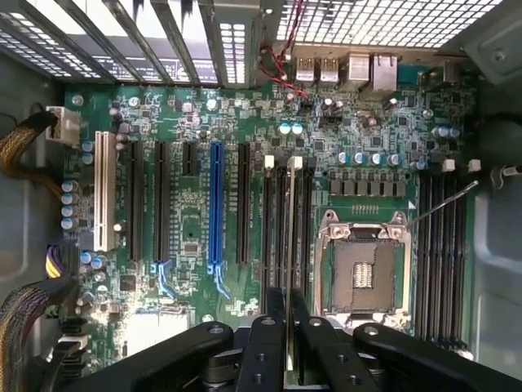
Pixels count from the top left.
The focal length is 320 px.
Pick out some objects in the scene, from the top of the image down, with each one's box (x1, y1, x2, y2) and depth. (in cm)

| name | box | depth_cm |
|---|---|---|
| red wire | [259, 0, 307, 97] | 22.1 |
| green computer motherboard | [65, 65, 475, 371] | 24.6 |
| braided cable bundle | [0, 111, 62, 199] | 17.2 |
| white expansion slot | [94, 131, 116, 252] | 22.7 |
| black expansion slot | [126, 140, 144, 261] | 23.5 |
| black expansion slot | [153, 141, 170, 261] | 23.5 |
| blue expansion slot | [207, 141, 230, 298] | 23.7 |
| black expansion slot | [182, 141, 198, 176] | 23.8 |
| black expansion slot | [237, 143, 251, 264] | 24.2 |
| black memory slot | [274, 166, 287, 287] | 24.0 |
| black memory slot | [300, 167, 314, 298] | 23.6 |
| black expansion slot | [260, 170, 273, 314] | 24.7 |
| black memory slot | [290, 170, 303, 288] | 24.6 |
| black expansion slot | [414, 172, 431, 340] | 25.3 |
| black memory slot | [440, 173, 456, 348] | 25.0 |
| black memory slot | [428, 176, 443, 342] | 25.0 |
| black memory slot | [452, 197, 467, 343] | 25.1 |
| braided cable bundle | [0, 275, 76, 392] | 16.5 |

